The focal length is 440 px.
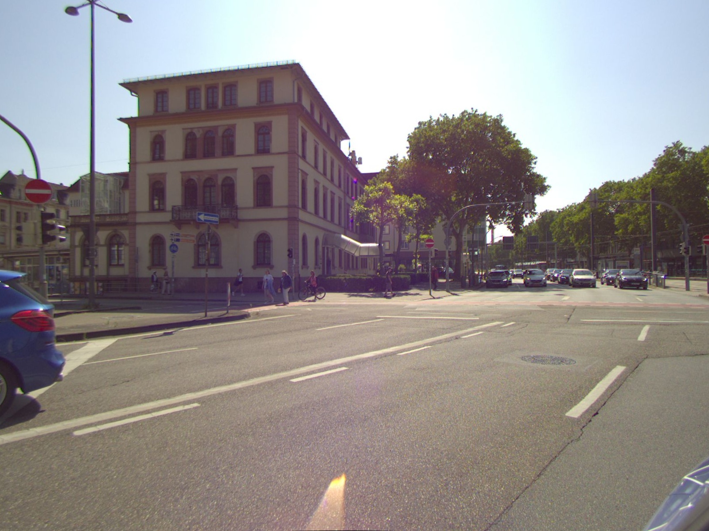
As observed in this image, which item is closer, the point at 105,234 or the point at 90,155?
the point at 90,155

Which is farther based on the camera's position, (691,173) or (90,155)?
(691,173)

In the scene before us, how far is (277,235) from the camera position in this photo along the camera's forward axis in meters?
31.4

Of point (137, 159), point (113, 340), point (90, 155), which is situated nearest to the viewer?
point (113, 340)

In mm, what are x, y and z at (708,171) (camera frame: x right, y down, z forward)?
(50861, -13061, 64278)

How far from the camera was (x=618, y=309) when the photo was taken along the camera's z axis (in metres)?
15.7

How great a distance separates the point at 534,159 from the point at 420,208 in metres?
15.0

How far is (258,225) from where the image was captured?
31.7 meters

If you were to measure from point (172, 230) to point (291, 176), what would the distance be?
401 inches

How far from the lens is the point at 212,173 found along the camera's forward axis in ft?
106

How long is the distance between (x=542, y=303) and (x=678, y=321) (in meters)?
7.20

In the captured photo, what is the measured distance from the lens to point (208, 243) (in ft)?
107

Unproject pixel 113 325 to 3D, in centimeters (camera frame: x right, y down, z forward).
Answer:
(-663, 158, 1194)

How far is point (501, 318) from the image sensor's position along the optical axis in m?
13.2

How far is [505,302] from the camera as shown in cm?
1999

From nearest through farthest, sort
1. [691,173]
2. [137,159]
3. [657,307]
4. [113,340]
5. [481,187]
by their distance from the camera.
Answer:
[113,340] → [657,307] → [137,159] → [481,187] → [691,173]

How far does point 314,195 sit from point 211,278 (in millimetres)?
10400

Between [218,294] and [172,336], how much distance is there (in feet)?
64.9

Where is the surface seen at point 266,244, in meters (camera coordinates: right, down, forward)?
(-6.58, -1.53, 32.41)

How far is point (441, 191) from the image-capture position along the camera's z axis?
46739 mm

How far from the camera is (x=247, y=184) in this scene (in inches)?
1256

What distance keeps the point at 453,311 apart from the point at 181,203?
2467cm
